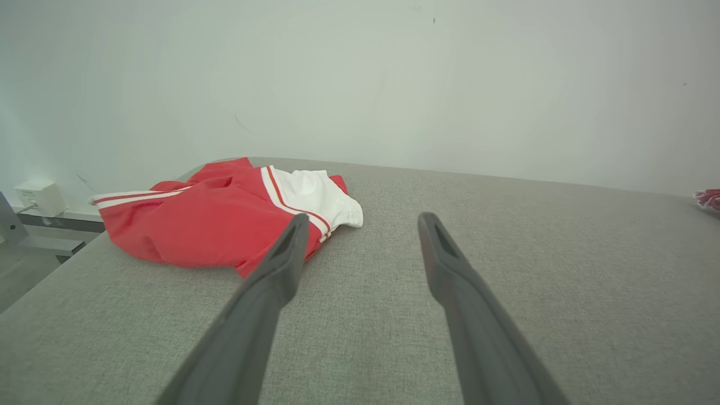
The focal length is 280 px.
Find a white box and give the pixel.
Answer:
(40, 198)

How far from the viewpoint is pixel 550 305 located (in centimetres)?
23.1

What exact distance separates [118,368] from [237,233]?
0.391 ft

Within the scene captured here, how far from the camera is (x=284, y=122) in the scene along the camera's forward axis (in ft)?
2.00

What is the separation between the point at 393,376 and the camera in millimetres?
180

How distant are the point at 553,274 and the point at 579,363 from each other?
0.09 m

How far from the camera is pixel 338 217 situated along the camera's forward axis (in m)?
0.28

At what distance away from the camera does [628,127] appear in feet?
1.91

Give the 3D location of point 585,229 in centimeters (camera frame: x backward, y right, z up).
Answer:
(-32.9, 28.0, -2.0)

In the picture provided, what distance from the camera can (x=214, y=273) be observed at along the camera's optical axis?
242mm

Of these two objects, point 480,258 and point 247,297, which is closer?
point 247,297

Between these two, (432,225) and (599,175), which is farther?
(599,175)

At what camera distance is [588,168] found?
2.076ft

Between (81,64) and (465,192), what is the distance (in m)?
0.85

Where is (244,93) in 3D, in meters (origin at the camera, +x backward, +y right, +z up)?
(-0.584, -0.254, 0.263)

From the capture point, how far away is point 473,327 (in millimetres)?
66

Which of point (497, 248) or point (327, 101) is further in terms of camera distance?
point (327, 101)

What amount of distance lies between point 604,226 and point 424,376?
12.99 inches
